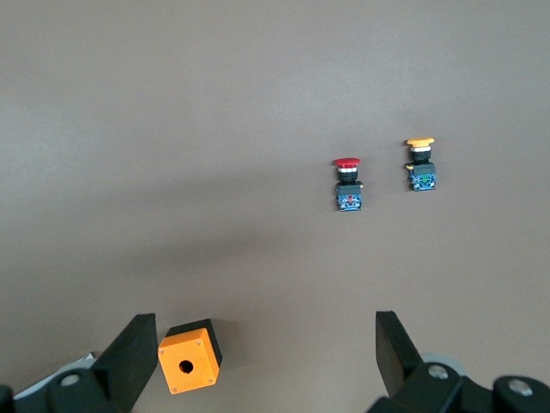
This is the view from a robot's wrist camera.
How far do you have to raise or lower the gripper, in its own frame, to point straight at the red-capped button, in centimetres? Use a full sentence.
Answer:
The gripper's vertical error to the red-capped button, expressed in its own frame, is 4.4 cm up.
What side-to-side motion aligns the claw with the red-capped button, in centimetres? Use a full sentence.
Answer:
The lateral move that lines the hand up with the red-capped button is 9.5 cm to the right.
Estimate how much forward motion is left before the fingertips draw even with the red-capped button. [centimetres] Use a full sentence.
Answer:
The forward offset of the red-capped button from the gripper's fingertips along the tool axis is 39.6 cm.
